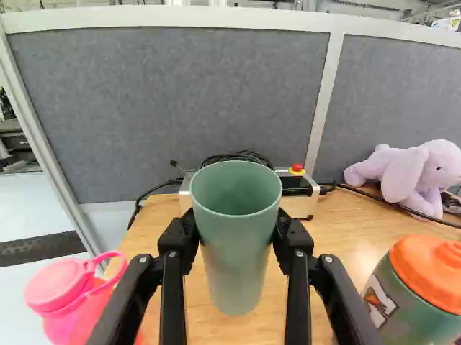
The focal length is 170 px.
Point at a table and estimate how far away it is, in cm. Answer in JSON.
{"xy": [346, 233], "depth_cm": 42.0}
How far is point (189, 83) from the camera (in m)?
0.46
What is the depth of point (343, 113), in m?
0.55
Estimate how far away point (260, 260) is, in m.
0.15
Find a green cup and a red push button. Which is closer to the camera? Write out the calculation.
Green cup: at (237, 251), depth ≈ 13.3 cm
Red push button: at (297, 167), depth ≈ 48.5 cm
Compare the depths: 13.3 < 48.5
Closer: green cup
